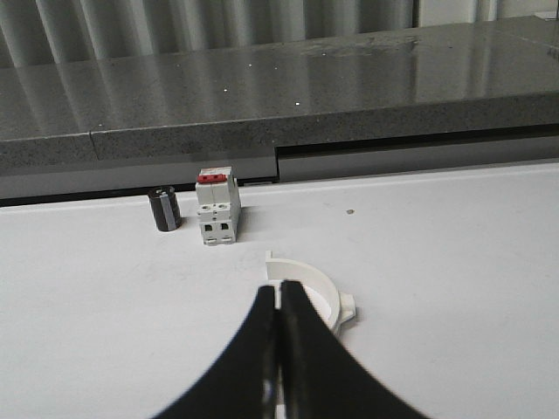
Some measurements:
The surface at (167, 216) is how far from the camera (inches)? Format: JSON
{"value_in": 19.3}
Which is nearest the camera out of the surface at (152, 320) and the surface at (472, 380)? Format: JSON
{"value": "surface at (472, 380)"}
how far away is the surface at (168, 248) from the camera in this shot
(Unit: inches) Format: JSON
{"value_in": 18.4}
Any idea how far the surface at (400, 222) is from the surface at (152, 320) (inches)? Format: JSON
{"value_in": 10.7}
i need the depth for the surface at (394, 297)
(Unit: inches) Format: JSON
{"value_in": 14.5}
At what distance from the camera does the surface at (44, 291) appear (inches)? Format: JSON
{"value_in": 16.7}
